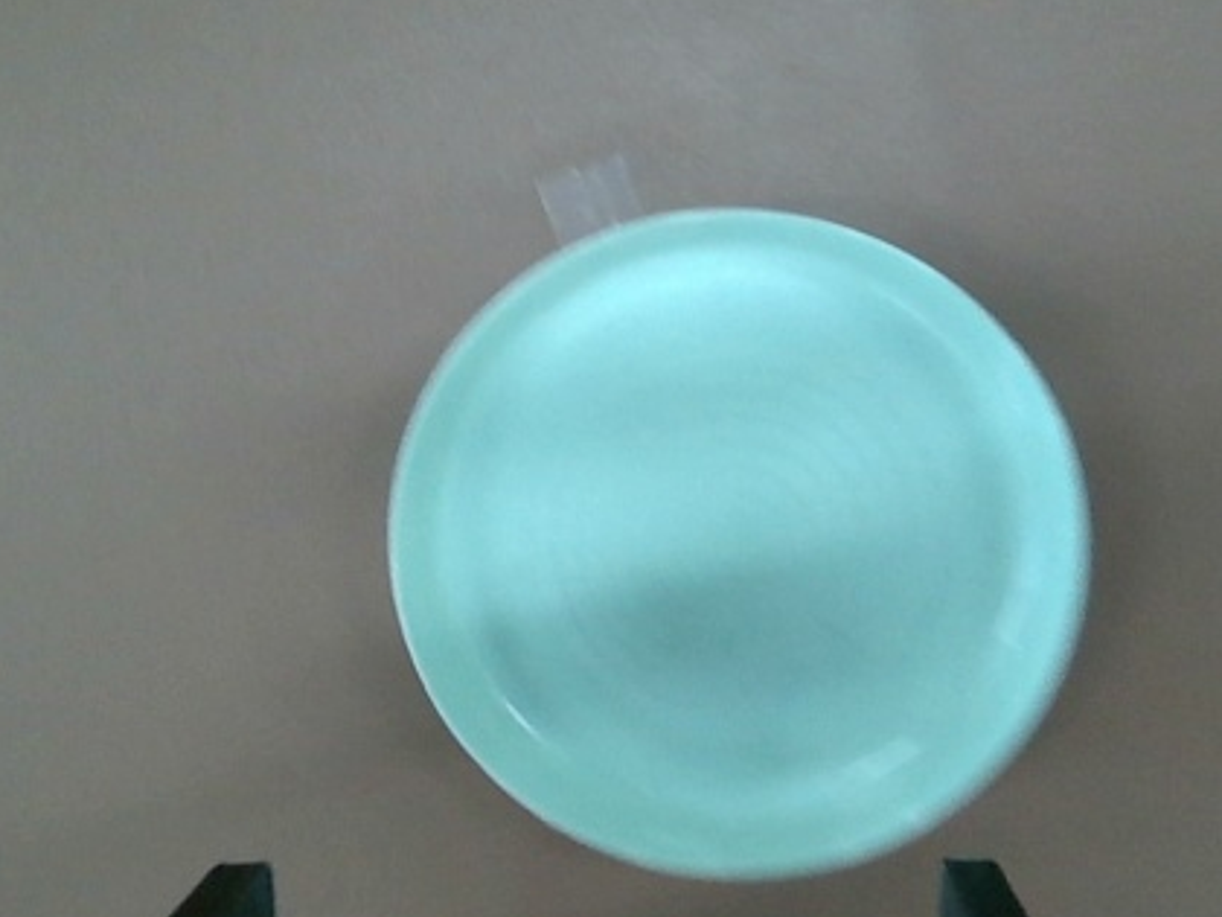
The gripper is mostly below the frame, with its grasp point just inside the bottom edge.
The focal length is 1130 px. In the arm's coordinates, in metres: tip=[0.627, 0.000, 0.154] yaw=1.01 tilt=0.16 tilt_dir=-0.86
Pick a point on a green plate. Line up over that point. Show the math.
Green plate: at (740, 537)
Spot straight below the gripper: (666, 551)
Gap right in the image ≈ 0.020 m
Gap up in the image ≈ 0.003 m
Image right, in the arm's axes = (cos(yaw), sin(yaw)) = (cos(1.01), sin(1.01)) = (0.532, 0.847)
Image up, in the arm's axes = (-sin(yaw), cos(yaw)) = (-0.847, 0.532)
Move = gap right × image right + gap up × image up = 0.020 × (0.532, 0.847) + 0.003 × (-0.847, 0.532) = (0.008, 0.019) m
Goal = tip + move = (0.627, 0.000) + (0.008, 0.019) = (0.635, 0.019) m
Length of the move = √(0.008² + 0.019²) = 0.021 m
Lined up to begin with (within 0.02 m)? 0.021 ≥ 0.02, so no
